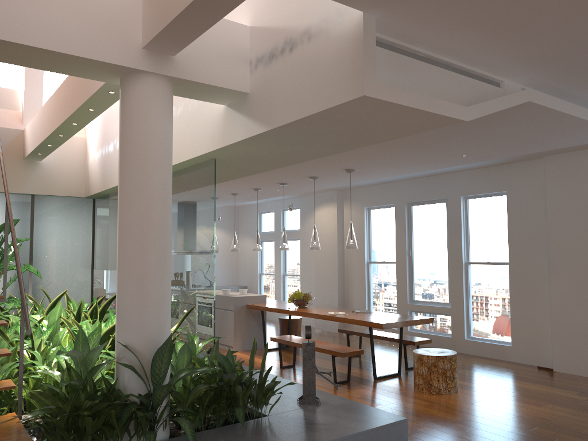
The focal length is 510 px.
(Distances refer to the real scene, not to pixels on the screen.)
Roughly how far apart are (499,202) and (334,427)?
16.8 feet

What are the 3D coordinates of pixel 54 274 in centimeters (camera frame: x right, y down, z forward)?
(-317, 72, 674)

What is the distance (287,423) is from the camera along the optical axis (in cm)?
329

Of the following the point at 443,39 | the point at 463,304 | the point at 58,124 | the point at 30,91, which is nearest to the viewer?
the point at 443,39

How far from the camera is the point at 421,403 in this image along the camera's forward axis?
5.00m

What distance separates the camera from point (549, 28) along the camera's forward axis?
9.32ft

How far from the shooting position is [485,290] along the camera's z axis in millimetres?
7369

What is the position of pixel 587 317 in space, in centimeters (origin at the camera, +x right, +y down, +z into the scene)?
(349, 115, 604)

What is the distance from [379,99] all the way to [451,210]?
550cm

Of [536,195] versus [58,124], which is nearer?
[58,124]

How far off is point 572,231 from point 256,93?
469 centimetres

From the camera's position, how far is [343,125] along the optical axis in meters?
3.20

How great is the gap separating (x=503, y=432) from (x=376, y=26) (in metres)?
3.36

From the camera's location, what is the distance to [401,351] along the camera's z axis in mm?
6214

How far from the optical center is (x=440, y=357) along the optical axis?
531cm

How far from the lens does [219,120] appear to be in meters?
3.86

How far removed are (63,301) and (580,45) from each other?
6.43 meters

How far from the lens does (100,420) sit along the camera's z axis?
109 inches

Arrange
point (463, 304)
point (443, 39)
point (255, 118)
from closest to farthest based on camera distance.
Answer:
point (443, 39), point (255, 118), point (463, 304)

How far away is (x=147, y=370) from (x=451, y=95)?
8.30 ft

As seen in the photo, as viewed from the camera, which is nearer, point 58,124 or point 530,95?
point 530,95

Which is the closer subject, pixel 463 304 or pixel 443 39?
pixel 443 39

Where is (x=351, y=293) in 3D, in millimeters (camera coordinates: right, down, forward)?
(1077, 1356, 9508)
